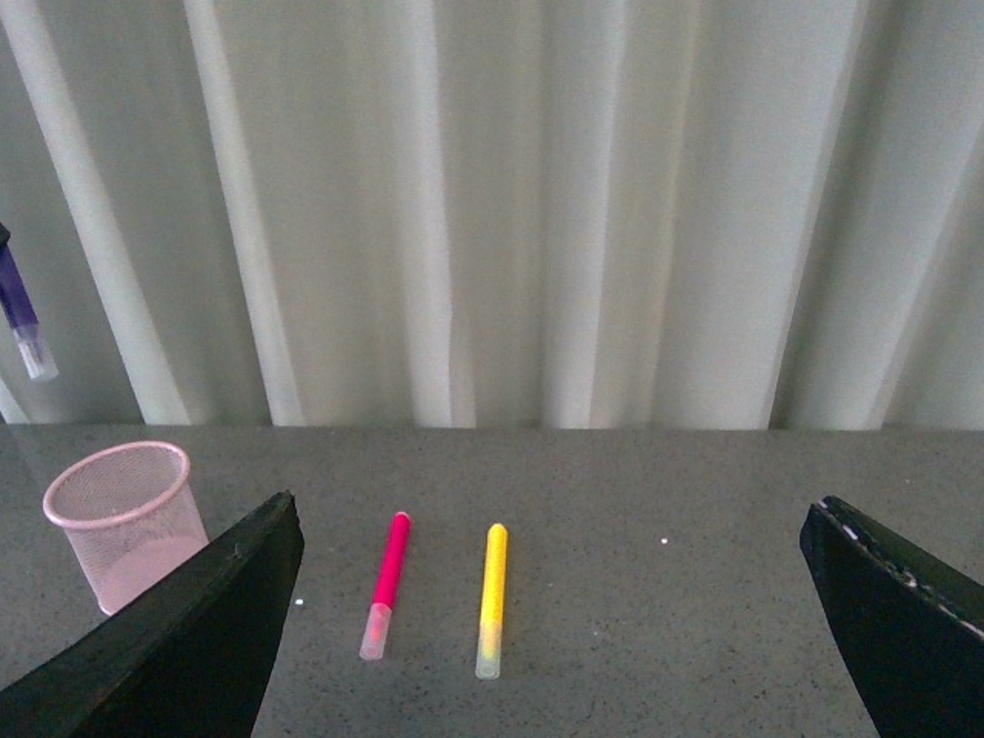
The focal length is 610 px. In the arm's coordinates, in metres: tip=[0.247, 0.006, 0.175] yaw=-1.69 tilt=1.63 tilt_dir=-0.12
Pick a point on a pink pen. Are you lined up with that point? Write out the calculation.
Pink pen: pixel (386, 581)
Spot straight below the gripper: below the image
Error right in the image ≈ -0.096 m
Error up in the image ≈ 0.256 m
Image right, in the arm's axes = (cos(yaw), sin(yaw)) = (cos(-1.69), sin(-1.69)) = (-0.119, -0.993)
Image up, in the arm's axes = (-sin(yaw), cos(yaw)) = (0.993, -0.119)
Move = error right × image right + error up × image up = -0.096 × (-0.119, -0.993) + 0.256 × (0.993, -0.119) = (0.266, 0.065) m
Goal = tip + move = (0.247, 0.006) + (0.266, 0.065) = (0.513, 0.071) m
Distance to move = √(0.266² + 0.065²) = 0.274 m
Lined up (within 0.02 m)? 0.274 ≥ 0.02, so no
